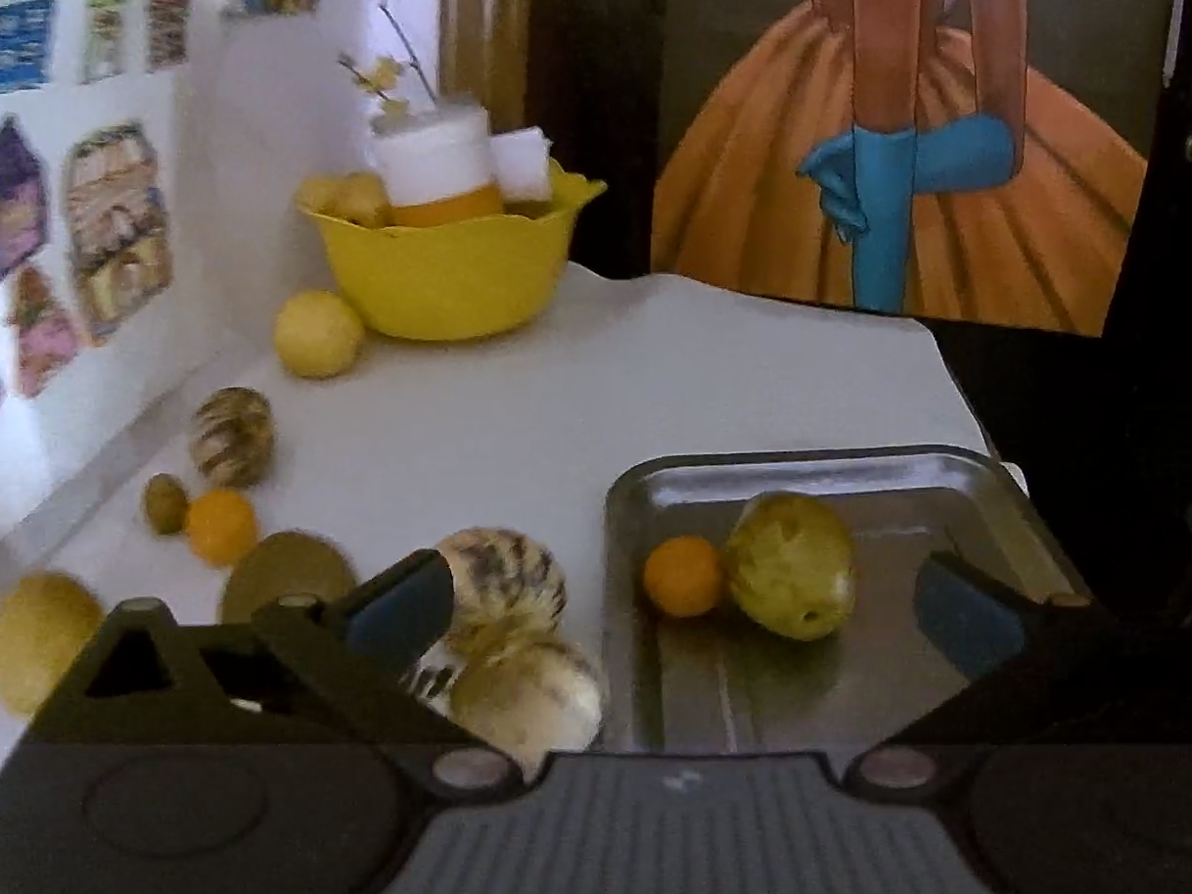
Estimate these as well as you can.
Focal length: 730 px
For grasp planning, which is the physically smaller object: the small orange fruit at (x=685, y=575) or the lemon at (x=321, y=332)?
small orange fruit
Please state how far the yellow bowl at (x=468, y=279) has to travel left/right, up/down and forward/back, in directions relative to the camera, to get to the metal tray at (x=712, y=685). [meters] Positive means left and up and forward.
[-0.146, -0.177, -0.185]
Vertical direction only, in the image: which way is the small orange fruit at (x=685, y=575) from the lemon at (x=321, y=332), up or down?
down
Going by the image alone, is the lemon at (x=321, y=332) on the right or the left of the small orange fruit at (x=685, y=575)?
left
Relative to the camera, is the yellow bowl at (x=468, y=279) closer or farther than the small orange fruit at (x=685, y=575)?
farther
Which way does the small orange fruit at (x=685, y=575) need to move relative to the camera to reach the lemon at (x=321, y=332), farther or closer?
farther
